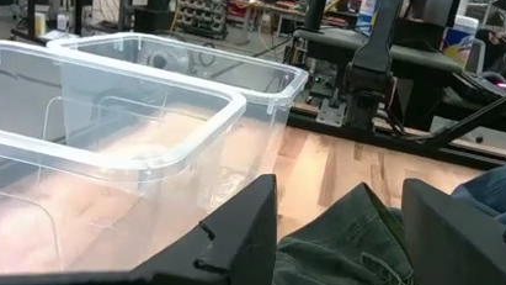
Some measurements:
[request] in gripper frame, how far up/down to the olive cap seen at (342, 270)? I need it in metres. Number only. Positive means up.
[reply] -0.198
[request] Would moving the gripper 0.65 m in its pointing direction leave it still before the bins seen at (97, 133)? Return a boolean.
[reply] False
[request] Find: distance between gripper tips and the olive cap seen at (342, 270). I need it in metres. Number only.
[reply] 0.285
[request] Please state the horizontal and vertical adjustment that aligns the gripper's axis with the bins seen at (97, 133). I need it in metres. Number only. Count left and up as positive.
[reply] +0.250, -0.107
